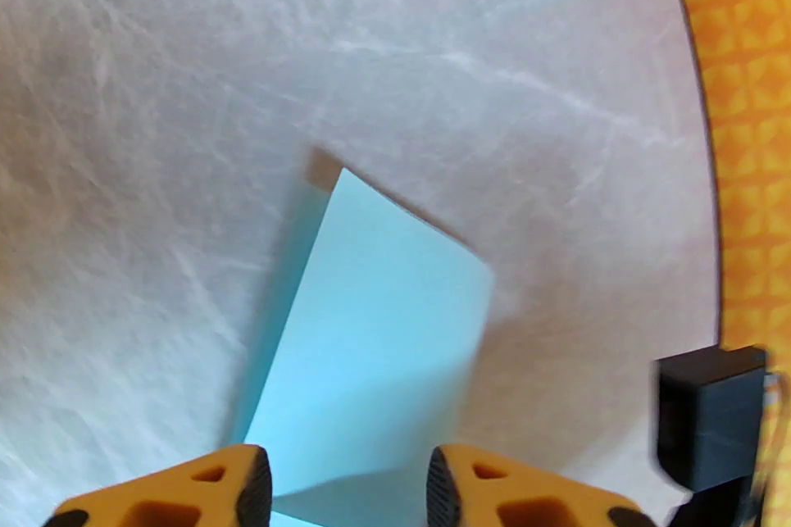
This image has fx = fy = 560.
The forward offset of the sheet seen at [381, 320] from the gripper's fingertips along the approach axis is eight centimetres.
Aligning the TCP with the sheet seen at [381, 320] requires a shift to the right.
